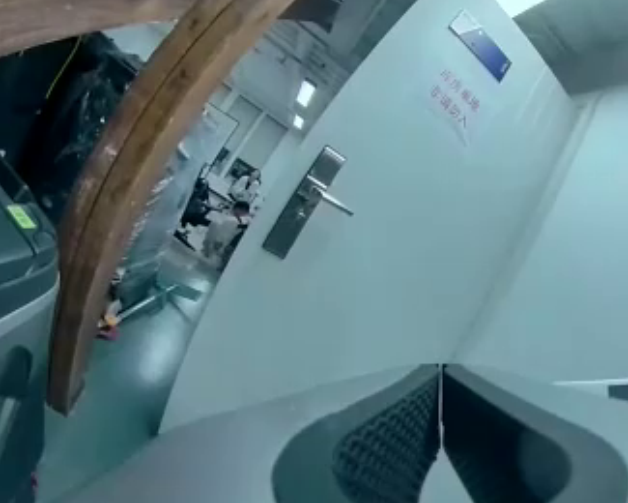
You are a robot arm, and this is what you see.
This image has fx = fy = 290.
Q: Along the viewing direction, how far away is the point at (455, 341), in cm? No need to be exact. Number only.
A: 106
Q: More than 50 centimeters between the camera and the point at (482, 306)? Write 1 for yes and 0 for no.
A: 1
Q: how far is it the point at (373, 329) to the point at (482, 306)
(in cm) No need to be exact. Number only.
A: 47
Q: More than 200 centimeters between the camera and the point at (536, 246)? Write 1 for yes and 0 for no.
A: 0
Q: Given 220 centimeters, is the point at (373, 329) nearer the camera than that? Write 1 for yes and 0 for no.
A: 1
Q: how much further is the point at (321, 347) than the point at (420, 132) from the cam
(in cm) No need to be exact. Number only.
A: 15
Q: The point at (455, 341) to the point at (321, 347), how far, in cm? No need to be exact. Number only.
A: 53
